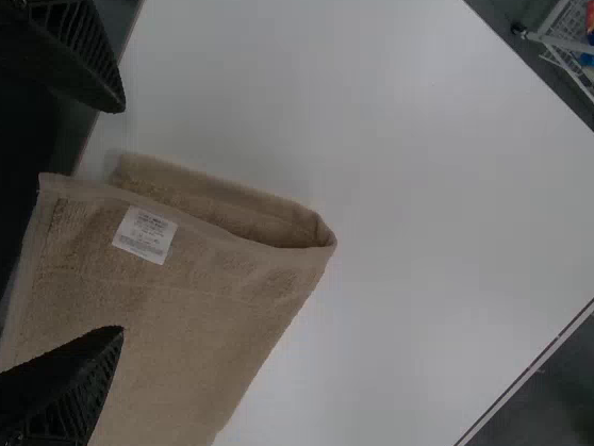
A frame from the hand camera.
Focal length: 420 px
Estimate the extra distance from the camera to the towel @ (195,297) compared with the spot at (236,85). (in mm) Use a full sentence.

The distance from the camera to the towel @ (195,297) exceeds that to the spot at (236,85) by 58 mm.

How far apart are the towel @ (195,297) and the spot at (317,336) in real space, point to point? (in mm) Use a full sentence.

The vector from the towel @ (195,297) to the spot at (317,336) has a length of 130 mm.

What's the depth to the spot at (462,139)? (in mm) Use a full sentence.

As far as I can tell, the spot at (462,139) is 303 mm from the camera.

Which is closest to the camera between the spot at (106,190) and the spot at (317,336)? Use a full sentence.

From the camera's viewpoint, the closer of the spot at (106,190) and the spot at (317,336) is the spot at (106,190).

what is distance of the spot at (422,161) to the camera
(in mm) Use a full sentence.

The spot at (422,161) has a depth from the camera of 300 mm.

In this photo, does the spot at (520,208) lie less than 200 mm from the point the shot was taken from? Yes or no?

no

